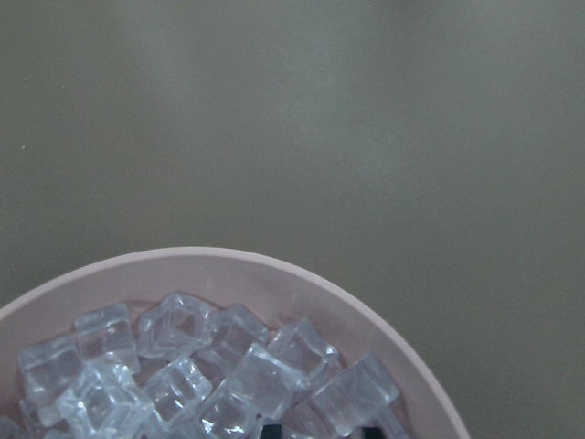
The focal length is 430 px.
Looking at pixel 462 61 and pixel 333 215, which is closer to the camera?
pixel 333 215

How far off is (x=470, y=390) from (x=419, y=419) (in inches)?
3.93

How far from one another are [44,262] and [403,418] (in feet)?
0.71

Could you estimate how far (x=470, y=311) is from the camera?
10.22 inches

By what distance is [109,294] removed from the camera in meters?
0.17

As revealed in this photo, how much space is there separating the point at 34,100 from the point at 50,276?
0.13 metres

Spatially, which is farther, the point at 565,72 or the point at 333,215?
the point at 565,72

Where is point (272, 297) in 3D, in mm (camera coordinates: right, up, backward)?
(-9, -32, -180)

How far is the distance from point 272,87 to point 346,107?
0.06 meters

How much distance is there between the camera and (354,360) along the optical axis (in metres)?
0.18

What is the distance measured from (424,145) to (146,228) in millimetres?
199

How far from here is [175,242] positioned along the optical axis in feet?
0.87

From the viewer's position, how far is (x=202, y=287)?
0.590 feet

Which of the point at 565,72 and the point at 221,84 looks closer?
the point at 221,84

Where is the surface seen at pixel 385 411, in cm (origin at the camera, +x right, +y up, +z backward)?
(3.6, -7.4, -16.7)

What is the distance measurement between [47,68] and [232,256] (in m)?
0.25

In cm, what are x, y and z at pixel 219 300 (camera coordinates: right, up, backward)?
(-3.2, -3.5, -18.8)

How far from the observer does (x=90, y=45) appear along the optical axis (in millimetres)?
321

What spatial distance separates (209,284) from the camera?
17.8 cm

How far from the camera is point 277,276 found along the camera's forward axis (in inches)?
6.47

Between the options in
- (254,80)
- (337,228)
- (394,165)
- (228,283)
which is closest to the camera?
(228,283)

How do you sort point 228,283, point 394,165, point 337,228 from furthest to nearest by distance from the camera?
point 394,165, point 337,228, point 228,283

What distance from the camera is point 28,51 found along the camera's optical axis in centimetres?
31.4
